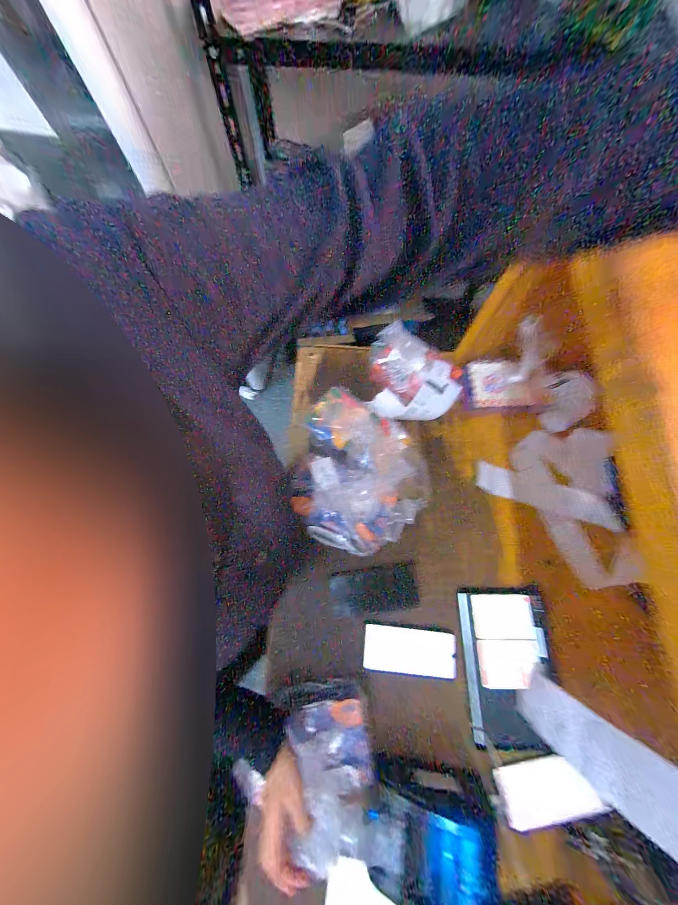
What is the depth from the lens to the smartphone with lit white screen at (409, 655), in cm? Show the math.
Edge pixels: (363, 647), (456, 656)
True span across the line of sight ≈ 16.8 cm
Span in the image = √((456 - 363)² + (656 - 647)²) = 93 px
Focal length ≈ 290 px
Distance from the camera = focal length × true span / span in the image = 290 × 16.8 / 93 = 52.4 cm
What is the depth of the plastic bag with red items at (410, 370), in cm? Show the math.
Edge pixels: (401, 321), (401, 421)
True span across the line of sight ≈ 21.5 cm
Span in the image = 421 - 321 = 100 px
Distance from the camera = focal length × true span / span in the image = 290 × 21.5 / 100 = 62.4 cm
